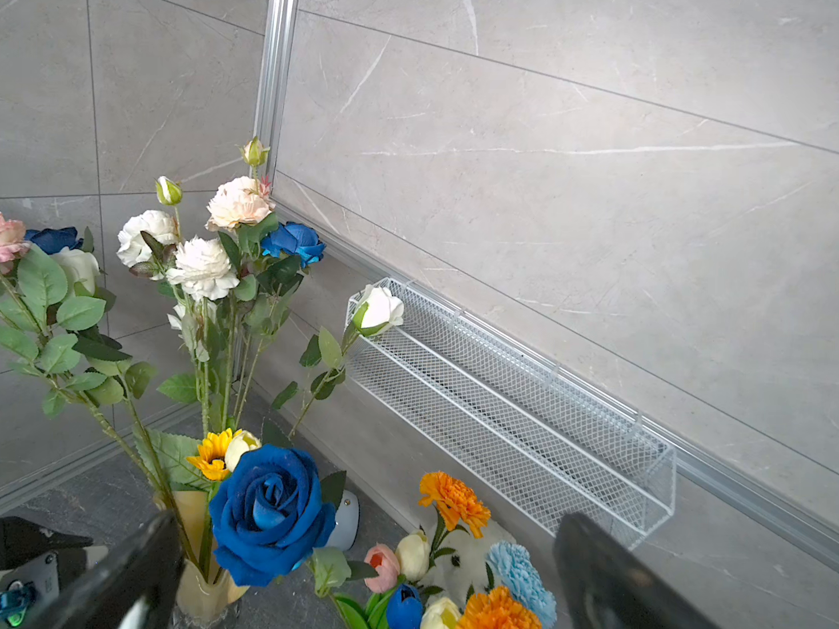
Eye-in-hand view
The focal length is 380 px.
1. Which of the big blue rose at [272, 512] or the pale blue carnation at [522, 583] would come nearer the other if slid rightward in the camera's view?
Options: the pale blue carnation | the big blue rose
the big blue rose
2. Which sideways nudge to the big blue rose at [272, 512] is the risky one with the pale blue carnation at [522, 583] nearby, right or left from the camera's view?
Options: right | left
right
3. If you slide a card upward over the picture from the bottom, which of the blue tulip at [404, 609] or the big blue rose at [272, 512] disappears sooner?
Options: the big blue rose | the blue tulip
the blue tulip
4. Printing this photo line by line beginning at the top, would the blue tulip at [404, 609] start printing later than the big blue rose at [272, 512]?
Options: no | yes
yes
